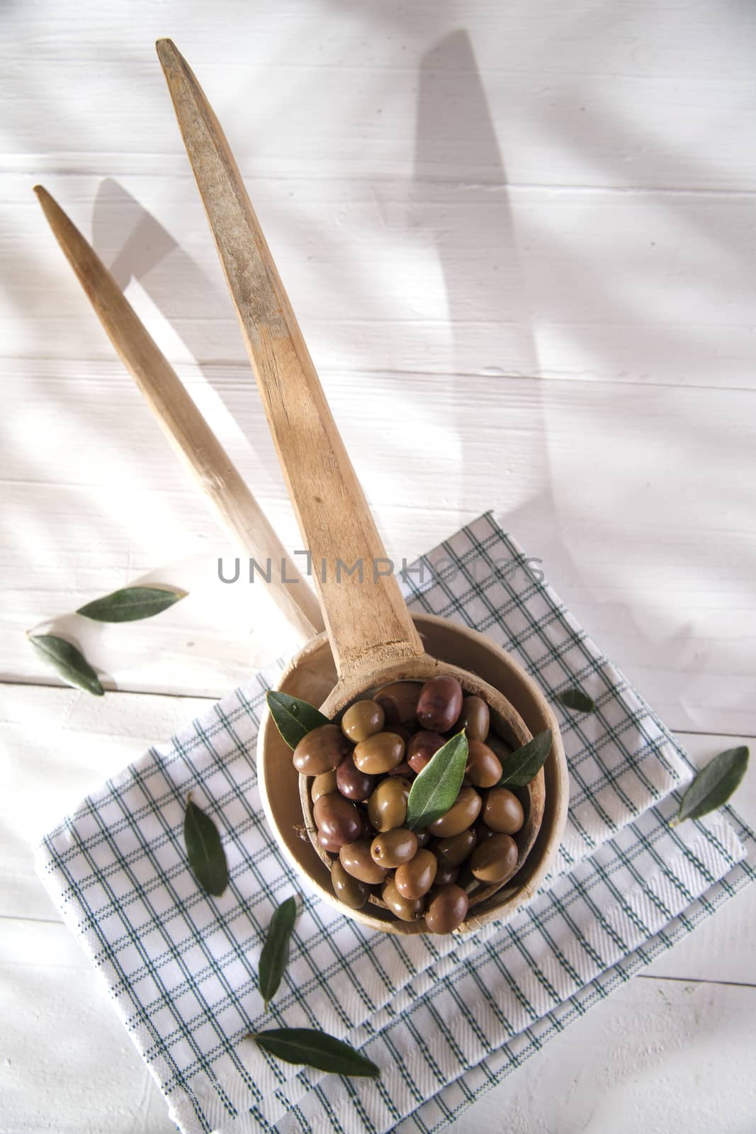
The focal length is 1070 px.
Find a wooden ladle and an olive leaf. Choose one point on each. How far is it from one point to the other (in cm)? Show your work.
Wooden ladle: at (314, 448), depth ≈ 41.9 cm
Olive leaf: at (314, 1050), depth ≈ 44.5 cm
Gap across the image ≈ 24.8 cm
Depth gap = 44.5 - 41.9 = 2.6 cm
Total distance = √(gap across the image² + depth gap²) = √(24.8² + 2.6²) = 24.9 cm
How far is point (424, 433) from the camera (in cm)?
54.0
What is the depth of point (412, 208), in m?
0.54
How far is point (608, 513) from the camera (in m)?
0.54
